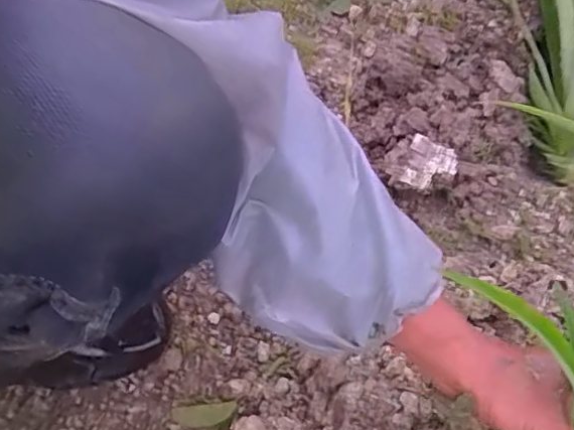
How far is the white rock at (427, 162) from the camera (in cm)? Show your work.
Edge pixels: (435, 141), (418, 191)
Real span ≈ 5.4 cm
Span in the image = √((435 − 418)² + (191 − 141)²) = 53 px
Focal length ≈ 570 px
Distance = focal length × real span ÷ span in the image = 570 × 5.4 ÷ 53 = 58.1 cm
